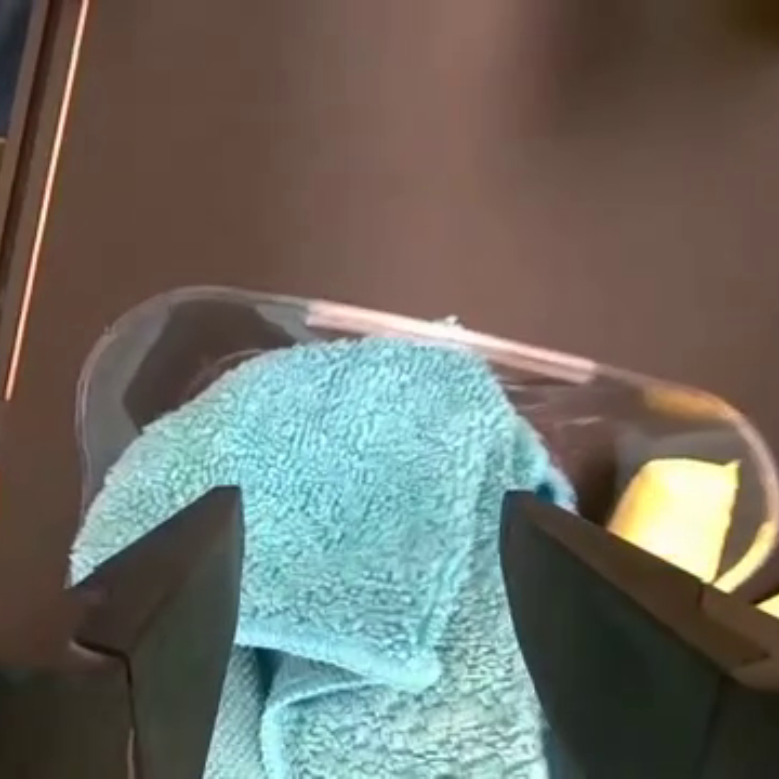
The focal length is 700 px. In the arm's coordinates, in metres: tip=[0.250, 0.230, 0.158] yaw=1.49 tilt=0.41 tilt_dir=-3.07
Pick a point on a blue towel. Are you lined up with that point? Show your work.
Blue towel: at (368, 440)
Going straight down, the gripper lands at: (375, 488)
Offset right in the image ≈ -0.002 m
Offset up in the image ≈ 0.010 m
Image right, in the arm's axes = (cos(yaw), sin(yaw)) = (cos(1.49), sin(1.49)) = (0.081, 0.997)
Image up, in the arm's axes = (-sin(yaw), cos(yaw)) = (-0.997, 0.081)
Move = offset right · image right + offset up · image up = -0.002 · (0.081, 0.997) + 0.010 · (-0.997, 0.081) = (-0.010, -0.001) m
Goal = tip + move = (0.250, 0.230) + (-0.010, -0.001) = (0.240, 0.229) m
Length of the move = √((-0.010)² + (-0.001)²) = 0.010 m
Lined up (within 0.02 m)? 0.010 < 0.02, so yes
